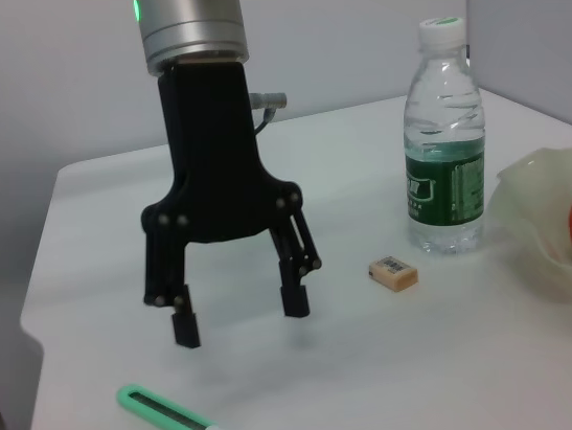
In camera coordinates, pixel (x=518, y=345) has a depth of 39.9 cm.
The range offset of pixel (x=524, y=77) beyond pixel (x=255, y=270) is 28.4 cm.
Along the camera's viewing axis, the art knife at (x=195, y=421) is 36.5 cm out.
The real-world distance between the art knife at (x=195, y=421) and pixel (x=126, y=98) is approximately 59.5 cm.
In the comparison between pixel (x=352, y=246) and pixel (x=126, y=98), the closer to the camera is pixel (x=352, y=246).
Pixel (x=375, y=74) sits 92.7 cm from the camera.
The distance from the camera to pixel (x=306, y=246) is 37.6 cm.
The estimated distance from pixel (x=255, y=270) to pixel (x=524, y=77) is 48.7 cm.
